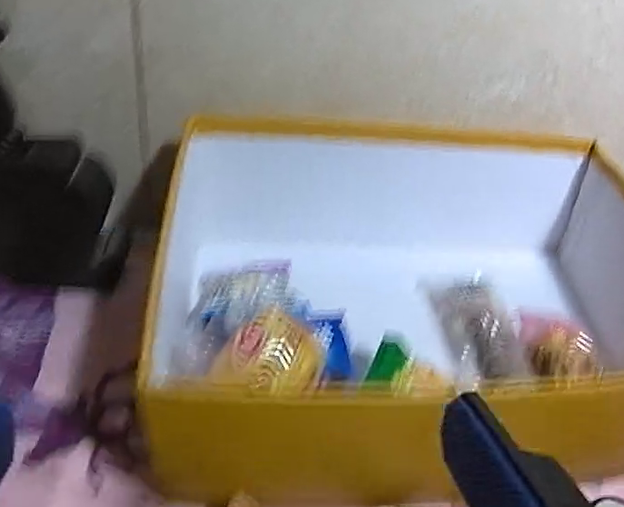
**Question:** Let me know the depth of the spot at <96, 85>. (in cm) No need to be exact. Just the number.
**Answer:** 38

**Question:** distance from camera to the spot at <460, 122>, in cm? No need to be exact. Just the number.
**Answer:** 42

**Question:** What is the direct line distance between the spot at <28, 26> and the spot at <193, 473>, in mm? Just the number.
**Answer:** 322

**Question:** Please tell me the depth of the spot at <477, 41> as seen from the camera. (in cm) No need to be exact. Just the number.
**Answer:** 38

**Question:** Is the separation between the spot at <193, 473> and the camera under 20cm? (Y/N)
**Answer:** N

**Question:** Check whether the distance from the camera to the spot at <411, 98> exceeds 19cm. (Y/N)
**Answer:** Y

